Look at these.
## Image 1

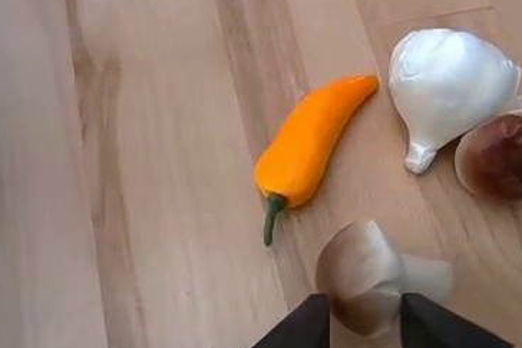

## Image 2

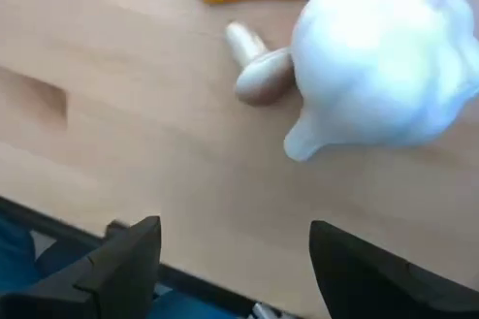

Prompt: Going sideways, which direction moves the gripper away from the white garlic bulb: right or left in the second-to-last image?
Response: left

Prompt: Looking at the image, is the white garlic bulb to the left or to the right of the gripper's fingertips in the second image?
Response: right

